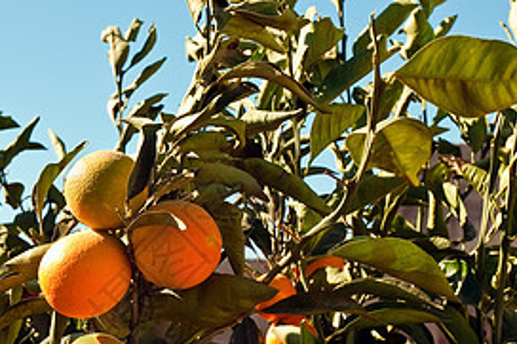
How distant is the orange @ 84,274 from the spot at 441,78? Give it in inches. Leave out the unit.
11.5
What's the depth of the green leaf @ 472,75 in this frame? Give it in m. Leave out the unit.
0.974
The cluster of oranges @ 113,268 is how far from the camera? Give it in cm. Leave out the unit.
105.1
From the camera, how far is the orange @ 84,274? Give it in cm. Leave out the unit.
102.7
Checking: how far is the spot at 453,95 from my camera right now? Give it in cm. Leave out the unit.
98.3
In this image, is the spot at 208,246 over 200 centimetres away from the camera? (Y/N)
N
